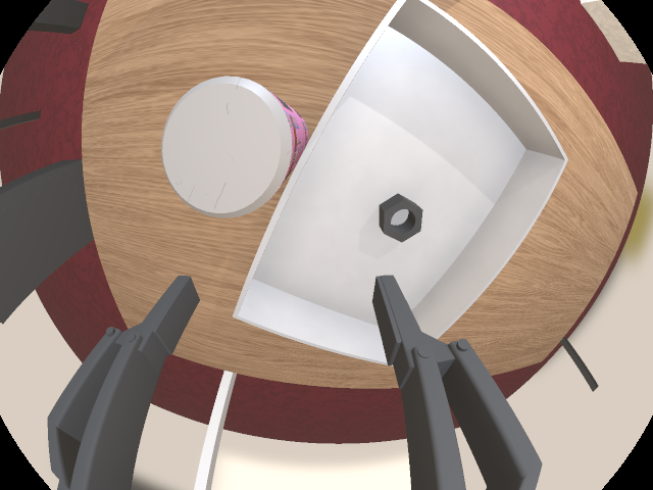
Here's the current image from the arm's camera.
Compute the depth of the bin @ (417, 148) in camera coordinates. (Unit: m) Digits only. 0.193
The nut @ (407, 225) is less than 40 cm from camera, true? Yes
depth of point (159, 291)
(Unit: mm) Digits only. 276
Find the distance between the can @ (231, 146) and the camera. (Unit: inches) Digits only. 3.3
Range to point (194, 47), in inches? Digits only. 5.4
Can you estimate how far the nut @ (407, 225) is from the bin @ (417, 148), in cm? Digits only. 7.7
